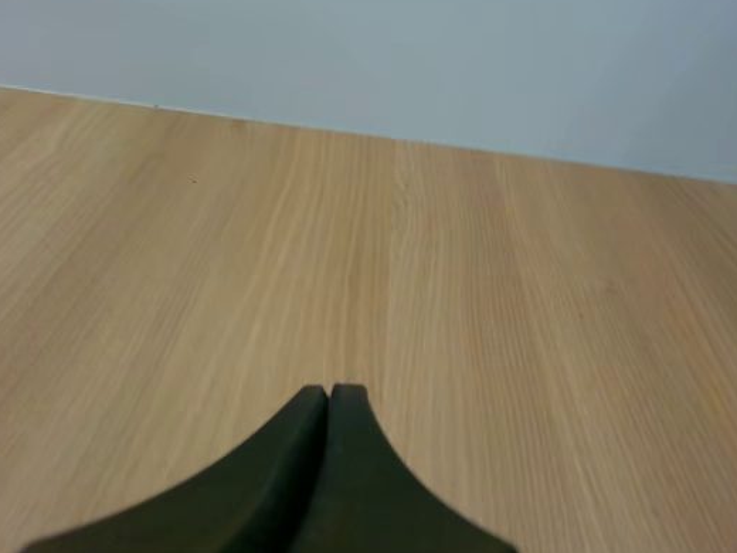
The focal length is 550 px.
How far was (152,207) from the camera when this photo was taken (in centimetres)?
35.4

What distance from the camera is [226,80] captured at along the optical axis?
1.445ft

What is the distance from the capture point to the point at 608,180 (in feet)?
1.476

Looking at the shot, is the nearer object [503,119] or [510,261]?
[510,261]

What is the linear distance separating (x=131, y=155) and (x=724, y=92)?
462mm

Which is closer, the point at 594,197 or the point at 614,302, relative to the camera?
the point at 614,302

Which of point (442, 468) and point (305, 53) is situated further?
point (305, 53)

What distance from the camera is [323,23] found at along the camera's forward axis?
406mm

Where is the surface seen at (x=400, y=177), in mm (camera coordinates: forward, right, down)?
(414, 24, -75)

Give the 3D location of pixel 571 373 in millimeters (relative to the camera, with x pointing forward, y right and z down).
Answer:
(286, 107, 51)

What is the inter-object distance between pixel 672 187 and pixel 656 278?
14.0 centimetres

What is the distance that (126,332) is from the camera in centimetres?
27.7

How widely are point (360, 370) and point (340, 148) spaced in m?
0.223

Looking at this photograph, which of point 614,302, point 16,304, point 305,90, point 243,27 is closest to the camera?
point 16,304

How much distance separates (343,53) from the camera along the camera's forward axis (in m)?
0.420

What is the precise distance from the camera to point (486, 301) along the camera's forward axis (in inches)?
12.64

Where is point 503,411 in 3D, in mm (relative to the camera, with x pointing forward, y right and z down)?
(264, 65, 65)

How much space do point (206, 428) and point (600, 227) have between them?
0.302 metres

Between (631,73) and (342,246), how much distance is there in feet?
0.896

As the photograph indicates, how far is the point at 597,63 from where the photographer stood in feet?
1.353

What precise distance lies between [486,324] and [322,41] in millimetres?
254

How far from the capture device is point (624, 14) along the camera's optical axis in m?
0.389

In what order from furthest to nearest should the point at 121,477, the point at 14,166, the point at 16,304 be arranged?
the point at 14,166 → the point at 16,304 → the point at 121,477
